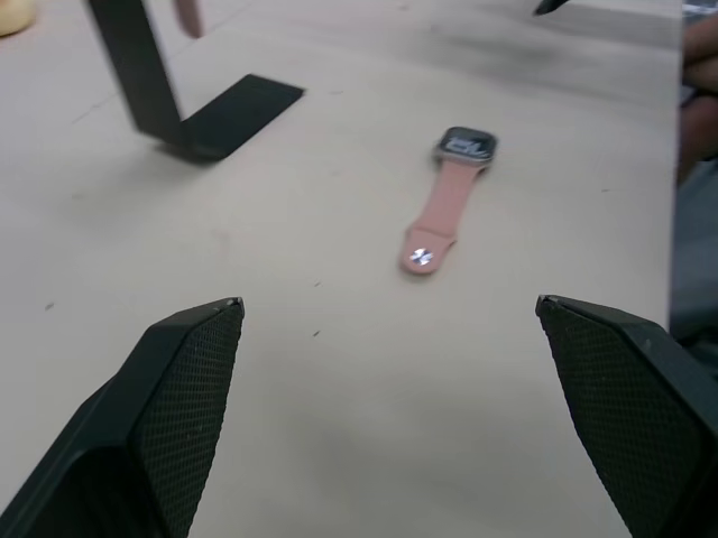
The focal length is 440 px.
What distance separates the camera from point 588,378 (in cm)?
8.1

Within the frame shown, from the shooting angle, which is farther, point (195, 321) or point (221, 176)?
point (221, 176)

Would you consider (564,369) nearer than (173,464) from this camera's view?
No

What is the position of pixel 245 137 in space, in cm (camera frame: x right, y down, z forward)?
(-7.6, -9.1, 30.5)

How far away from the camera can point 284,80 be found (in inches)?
14.22

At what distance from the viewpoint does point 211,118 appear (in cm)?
32.0

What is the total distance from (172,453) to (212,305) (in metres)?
0.038

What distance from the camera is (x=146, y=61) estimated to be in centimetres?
23.5

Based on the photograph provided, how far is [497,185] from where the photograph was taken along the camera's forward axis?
10.59 inches

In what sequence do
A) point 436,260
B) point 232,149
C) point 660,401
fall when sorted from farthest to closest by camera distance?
1. point 232,149
2. point 436,260
3. point 660,401

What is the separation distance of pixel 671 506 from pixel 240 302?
0.087m

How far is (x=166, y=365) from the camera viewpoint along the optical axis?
65mm

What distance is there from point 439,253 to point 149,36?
18.7 cm

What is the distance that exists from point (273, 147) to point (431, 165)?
0.355 feet

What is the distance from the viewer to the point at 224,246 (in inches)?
9.48

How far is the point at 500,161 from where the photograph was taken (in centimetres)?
28.4

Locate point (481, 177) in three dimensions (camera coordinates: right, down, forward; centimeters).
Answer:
(7.9, -5.7, 27.4)
